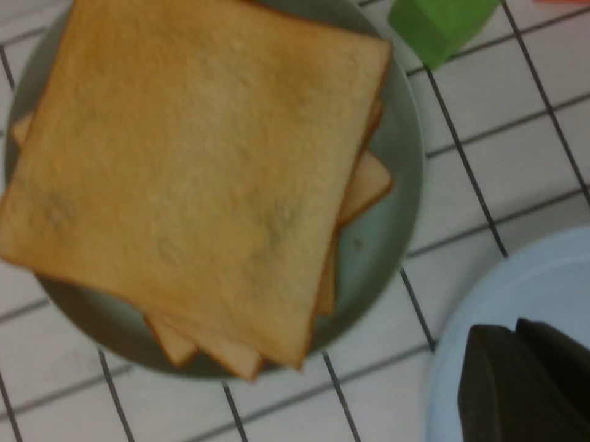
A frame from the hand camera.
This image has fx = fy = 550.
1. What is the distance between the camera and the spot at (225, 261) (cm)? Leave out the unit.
22.0
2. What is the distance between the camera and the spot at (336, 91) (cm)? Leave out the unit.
23.0
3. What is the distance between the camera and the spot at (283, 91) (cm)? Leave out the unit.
23.0
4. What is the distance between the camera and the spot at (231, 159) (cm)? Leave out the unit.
22.7
